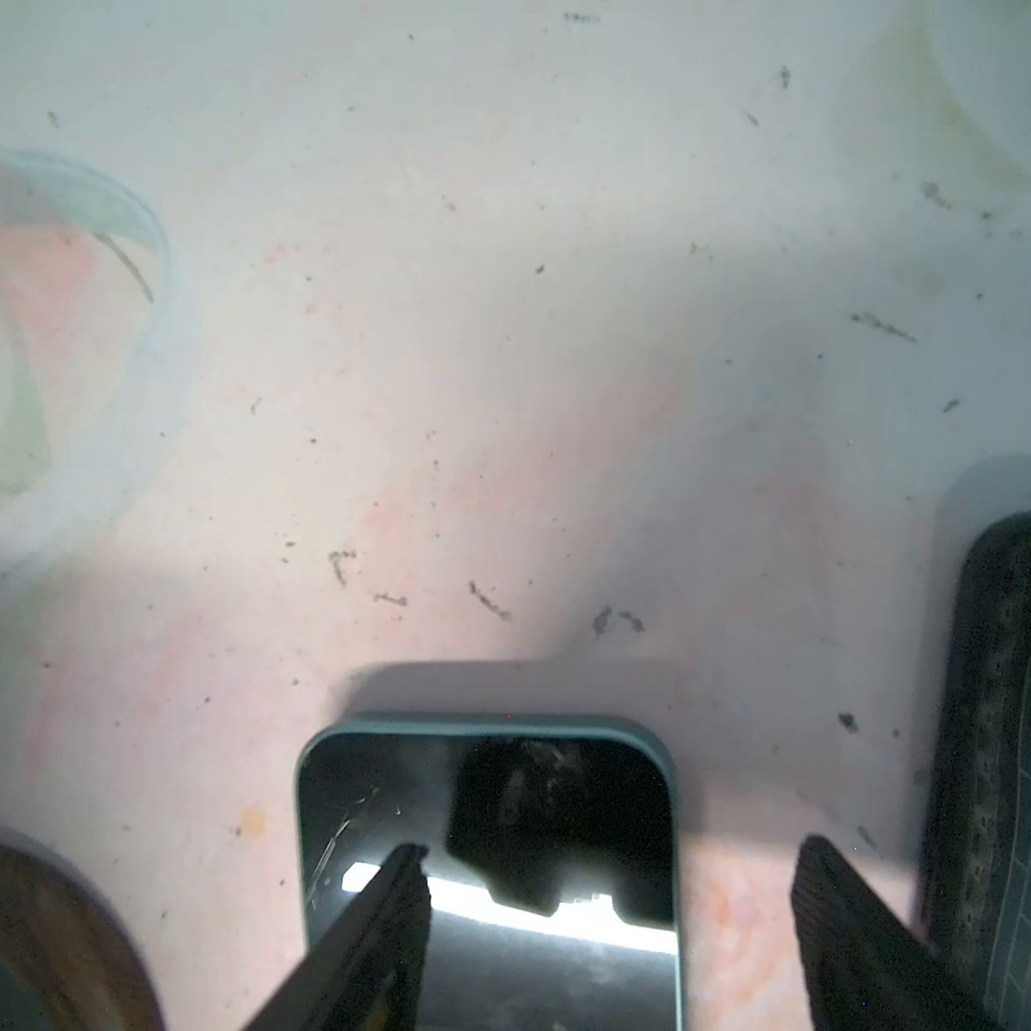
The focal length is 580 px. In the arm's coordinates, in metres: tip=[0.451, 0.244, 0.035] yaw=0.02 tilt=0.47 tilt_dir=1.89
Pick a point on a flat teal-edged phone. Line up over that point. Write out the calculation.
Flat teal-edged phone: pixel (548, 946)
Going straight down, the gripper lands at: (603, 841)
Offset right in the picture ≈ -0.010 m
Offset up in the picture ≈ -0.021 m
Picture right, in the arm's axes = (cos(yaw), sin(yaw)) = (cos(0.02), sin(0.02)) = (1.000, 0.020)
Picture up, in the arm's axes = (-sin(yaw), cos(yaw)) = (-0.020, 1.000)
Move = offset right × picture right + offset up × picture up = -0.010 × (1.000, 0.020) + (-0.021) × (-0.020, 1.000) = (-0.010, -0.021) m
Target = tip + move = (0.451, 0.244) + (-0.010, -0.021) = (0.441, 0.223) m
Length of the move = √((-0.010)² + (-0.021)²) = 0.023 m
Lined up before the move (within 0.02 m)? 0.023 ≥ 0.02, so no
